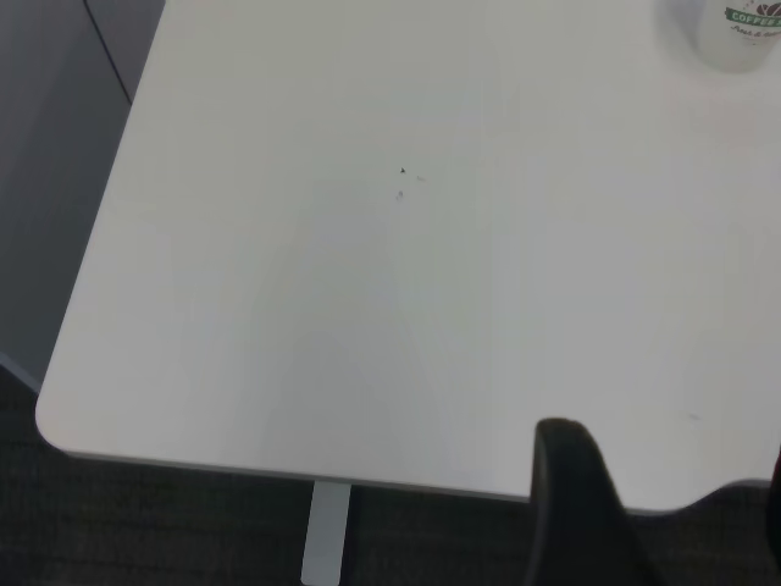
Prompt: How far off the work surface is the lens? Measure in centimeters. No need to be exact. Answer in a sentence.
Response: It's 47 centimetres up.

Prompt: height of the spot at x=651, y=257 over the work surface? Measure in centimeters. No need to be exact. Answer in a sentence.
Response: Its height is 0 centimetres.

